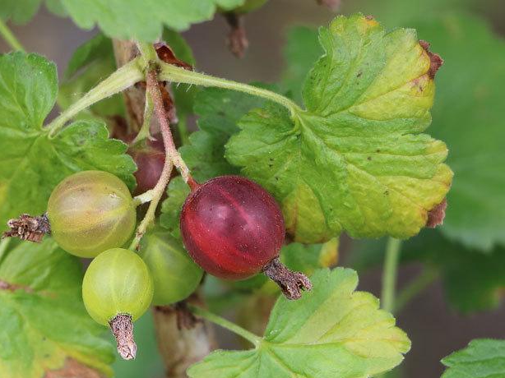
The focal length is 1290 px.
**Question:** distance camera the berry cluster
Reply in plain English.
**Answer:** It's roughly 6.5 inches from the lens.

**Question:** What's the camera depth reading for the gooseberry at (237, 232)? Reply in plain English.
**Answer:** Roughly 6.1 inches.

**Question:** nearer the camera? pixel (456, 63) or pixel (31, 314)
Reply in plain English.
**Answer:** Pixel (31, 314) is nearer.

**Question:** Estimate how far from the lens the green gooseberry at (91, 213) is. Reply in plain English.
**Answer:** Depth: 6.2 inches.

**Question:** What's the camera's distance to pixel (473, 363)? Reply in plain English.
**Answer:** Depth: 6.7 inches.

